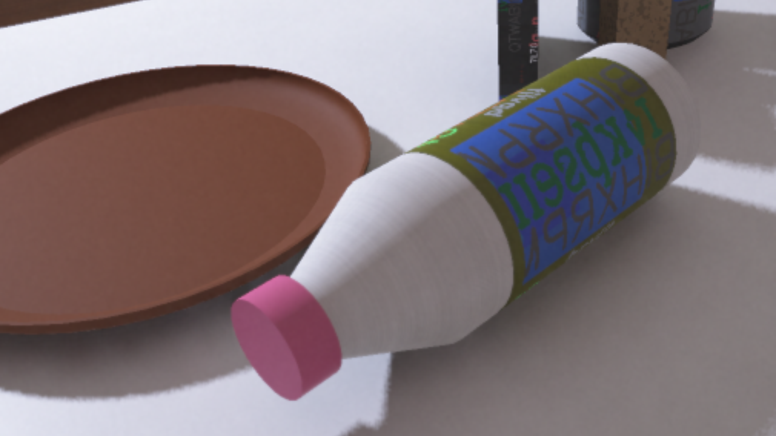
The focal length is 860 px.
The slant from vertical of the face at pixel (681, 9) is 0 degrees.
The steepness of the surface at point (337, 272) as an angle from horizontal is 30 degrees.
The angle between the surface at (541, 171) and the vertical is 46 degrees.
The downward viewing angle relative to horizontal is 34 degrees.
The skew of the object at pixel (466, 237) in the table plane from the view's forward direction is 50 degrees.
